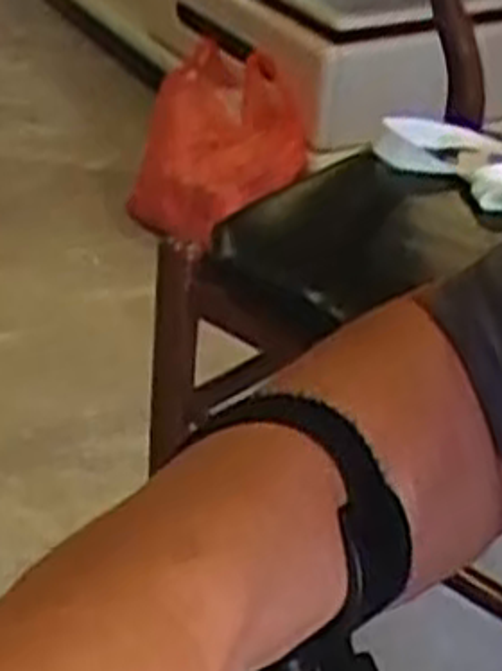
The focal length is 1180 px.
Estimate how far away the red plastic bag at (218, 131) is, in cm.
148.0
